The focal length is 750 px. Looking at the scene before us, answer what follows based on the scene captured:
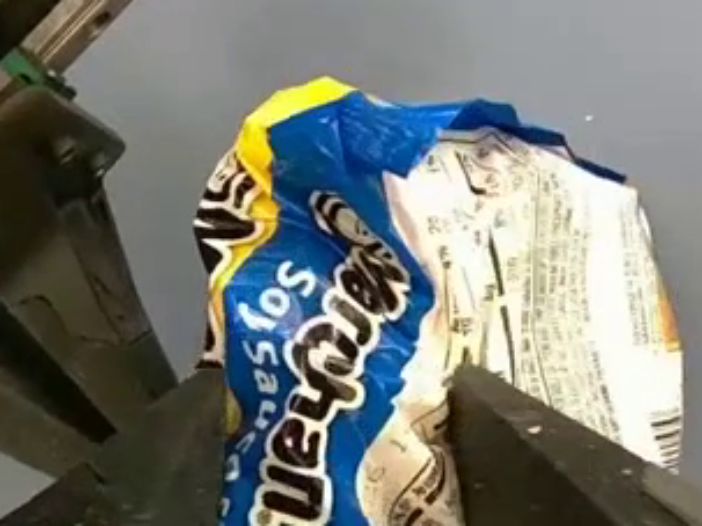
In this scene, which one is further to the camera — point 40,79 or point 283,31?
point 283,31

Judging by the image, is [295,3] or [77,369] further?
[295,3]

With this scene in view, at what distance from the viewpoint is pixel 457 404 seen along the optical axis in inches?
4.10

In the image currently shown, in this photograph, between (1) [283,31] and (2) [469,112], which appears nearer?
(2) [469,112]

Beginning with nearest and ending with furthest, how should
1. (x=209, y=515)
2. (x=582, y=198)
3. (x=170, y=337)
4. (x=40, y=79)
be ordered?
(x=209, y=515), (x=40, y=79), (x=582, y=198), (x=170, y=337)

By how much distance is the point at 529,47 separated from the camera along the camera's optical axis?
189 mm

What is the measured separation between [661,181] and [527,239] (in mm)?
63

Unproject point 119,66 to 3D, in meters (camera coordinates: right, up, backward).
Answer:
(-0.069, 0.059, -0.222)

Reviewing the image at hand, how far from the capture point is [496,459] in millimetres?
90

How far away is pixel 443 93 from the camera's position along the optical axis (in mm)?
191

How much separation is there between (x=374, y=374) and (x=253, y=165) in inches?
1.46

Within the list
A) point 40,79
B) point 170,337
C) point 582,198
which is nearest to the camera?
point 40,79

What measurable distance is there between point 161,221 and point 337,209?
101 mm

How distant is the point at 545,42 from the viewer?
0.188m

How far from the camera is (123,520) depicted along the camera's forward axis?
0.062 meters

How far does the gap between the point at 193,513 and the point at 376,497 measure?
3.2 cm

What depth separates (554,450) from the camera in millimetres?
81

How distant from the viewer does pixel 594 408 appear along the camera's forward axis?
12.2 centimetres

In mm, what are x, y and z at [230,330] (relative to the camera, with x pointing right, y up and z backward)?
(-18, -10, -109)

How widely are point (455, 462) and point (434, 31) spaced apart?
0.126 m

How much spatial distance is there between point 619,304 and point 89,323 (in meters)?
0.089

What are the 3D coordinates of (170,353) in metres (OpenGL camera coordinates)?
(-0.046, -0.023, -0.190)

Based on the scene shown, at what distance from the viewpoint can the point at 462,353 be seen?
0.112 metres
